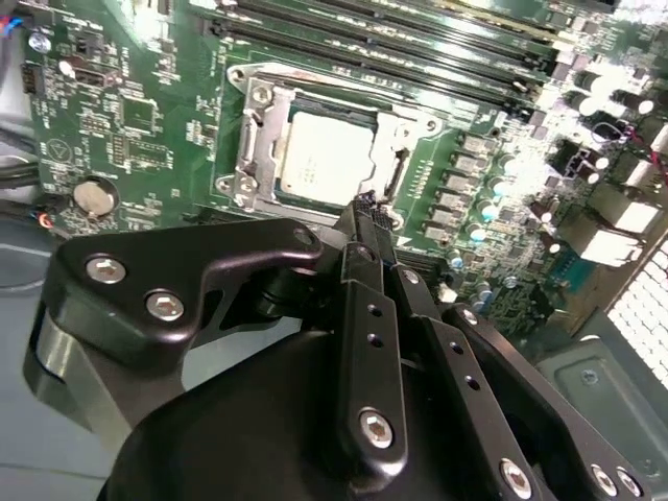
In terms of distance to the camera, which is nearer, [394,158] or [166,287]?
[166,287]

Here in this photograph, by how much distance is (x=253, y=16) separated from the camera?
0.174 metres

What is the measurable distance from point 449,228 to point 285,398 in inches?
7.07

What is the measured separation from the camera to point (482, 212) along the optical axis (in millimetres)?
217

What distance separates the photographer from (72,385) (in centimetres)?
7.0

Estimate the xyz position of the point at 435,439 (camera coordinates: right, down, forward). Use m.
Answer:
(0.019, 0.035, 0.076)

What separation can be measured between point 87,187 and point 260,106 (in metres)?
0.104

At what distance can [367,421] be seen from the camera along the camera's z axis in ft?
0.211

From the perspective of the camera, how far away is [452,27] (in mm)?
175

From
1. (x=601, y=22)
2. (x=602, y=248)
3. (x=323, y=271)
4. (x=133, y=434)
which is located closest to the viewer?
(x=133, y=434)

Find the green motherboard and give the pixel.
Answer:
(136, 115)

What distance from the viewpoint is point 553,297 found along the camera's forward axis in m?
0.242

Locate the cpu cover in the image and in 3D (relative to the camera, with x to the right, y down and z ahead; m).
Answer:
(263, 130), at (-0.033, -0.056, 0.196)

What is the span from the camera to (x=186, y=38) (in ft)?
0.596

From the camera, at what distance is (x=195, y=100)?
0.644ft

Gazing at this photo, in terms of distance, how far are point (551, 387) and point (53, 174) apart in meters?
0.245

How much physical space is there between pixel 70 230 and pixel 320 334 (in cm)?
21.1

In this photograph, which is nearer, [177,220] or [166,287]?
[166,287]

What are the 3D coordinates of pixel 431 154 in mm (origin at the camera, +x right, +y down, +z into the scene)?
(50, -47, 209)
